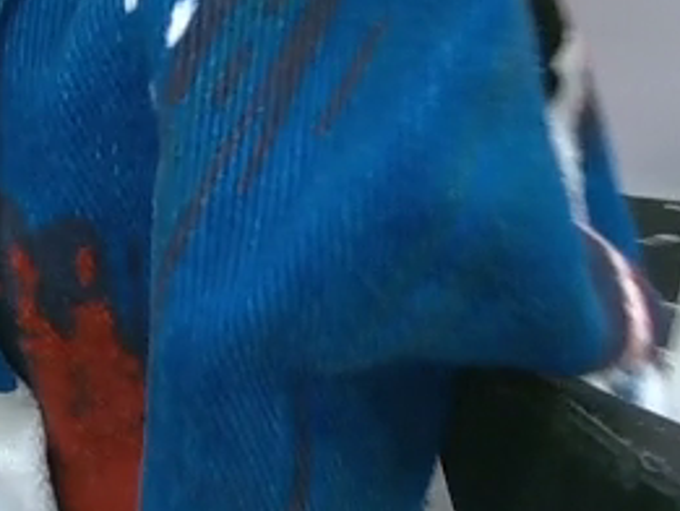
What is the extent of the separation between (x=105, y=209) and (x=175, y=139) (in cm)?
1.4

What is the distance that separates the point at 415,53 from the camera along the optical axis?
0.098 meters

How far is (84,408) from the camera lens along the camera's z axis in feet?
0.397

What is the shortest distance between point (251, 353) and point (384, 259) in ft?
0.052

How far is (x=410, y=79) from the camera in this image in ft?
0.321

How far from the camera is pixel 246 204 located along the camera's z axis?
0.328 ft

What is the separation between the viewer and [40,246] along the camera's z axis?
11.4 cm

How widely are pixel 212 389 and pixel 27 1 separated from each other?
0.050 metres

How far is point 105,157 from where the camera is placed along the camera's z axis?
10.9 centimetres

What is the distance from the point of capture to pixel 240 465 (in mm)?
108

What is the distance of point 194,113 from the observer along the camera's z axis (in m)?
0.101

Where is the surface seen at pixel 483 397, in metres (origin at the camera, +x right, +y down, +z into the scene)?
(0.017, 0.018, 0.134)

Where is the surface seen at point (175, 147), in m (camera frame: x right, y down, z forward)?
(-0.017, -0.011, 0.102)

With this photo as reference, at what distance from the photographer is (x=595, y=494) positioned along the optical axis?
0.107 metres

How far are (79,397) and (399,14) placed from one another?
59 millimetres

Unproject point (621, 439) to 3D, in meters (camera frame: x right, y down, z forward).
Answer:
(0.027, 0.018, 0.106)
